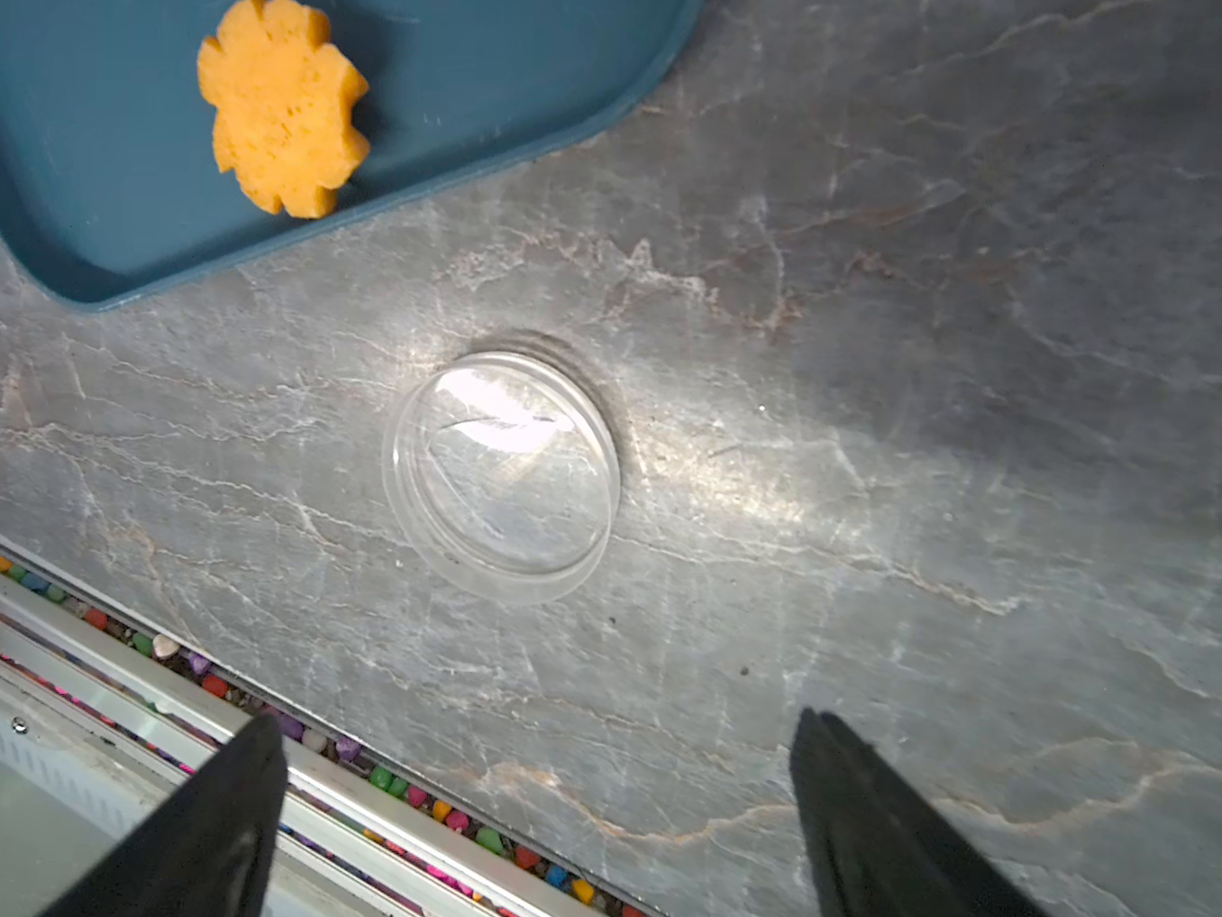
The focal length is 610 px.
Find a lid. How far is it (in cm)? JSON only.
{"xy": [500, 455], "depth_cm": 16.7}
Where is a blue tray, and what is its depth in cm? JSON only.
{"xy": [512, 4], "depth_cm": 12.6}
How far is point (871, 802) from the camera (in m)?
0.072
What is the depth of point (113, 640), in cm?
29.5
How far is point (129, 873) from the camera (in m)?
0.067
